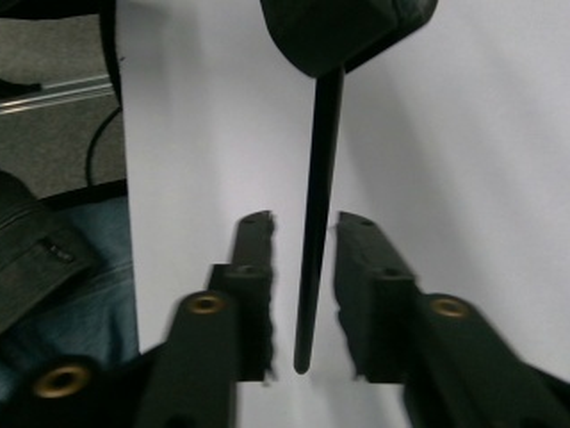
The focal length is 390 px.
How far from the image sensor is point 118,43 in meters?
0.237

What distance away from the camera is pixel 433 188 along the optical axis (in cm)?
18.5

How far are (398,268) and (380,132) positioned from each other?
0.452ft

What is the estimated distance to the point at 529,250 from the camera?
17.0 centimetres

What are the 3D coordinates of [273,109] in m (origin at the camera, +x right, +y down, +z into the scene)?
(-0.007, -0.056, 0.209)

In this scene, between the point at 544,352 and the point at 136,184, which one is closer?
the point at 544,352

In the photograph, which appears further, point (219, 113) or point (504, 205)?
point (219, 113)

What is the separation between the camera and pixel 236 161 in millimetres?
194

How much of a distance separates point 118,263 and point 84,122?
93.6 centimetres

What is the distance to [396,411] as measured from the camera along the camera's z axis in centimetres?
14.1

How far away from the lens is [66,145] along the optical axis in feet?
3.331

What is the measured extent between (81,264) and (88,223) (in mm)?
62

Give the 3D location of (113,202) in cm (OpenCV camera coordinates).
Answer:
(-14.3, -1.0, 31.3)

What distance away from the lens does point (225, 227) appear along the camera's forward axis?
177 mm

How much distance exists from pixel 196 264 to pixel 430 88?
0.508ft

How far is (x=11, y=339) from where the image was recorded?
9.61 inches

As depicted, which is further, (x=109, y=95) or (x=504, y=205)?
(x=109, y=95)

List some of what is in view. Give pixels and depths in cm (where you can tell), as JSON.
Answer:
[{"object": "slim black handle", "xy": [319, 195]}, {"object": "trouser leg", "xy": [105, 312], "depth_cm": 26.5}]
